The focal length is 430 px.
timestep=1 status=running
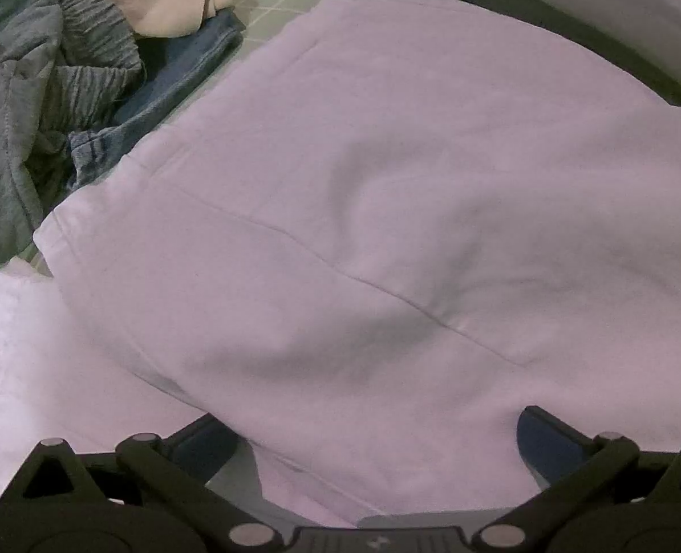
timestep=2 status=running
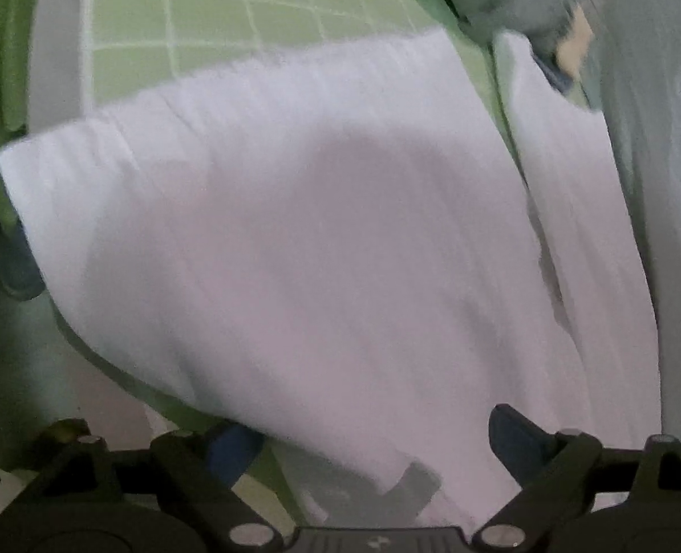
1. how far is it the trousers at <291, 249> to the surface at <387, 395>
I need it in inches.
3.0 in.
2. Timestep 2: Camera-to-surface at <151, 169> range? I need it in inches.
5.7 in.
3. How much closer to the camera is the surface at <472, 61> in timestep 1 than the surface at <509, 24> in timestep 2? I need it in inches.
3.1 in.
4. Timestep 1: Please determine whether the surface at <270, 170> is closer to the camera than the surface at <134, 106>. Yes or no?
Yes.
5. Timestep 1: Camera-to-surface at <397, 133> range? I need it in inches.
7.8 in.
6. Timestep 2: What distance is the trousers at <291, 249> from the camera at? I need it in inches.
6.8 in.
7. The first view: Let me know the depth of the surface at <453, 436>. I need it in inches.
5.2 in.
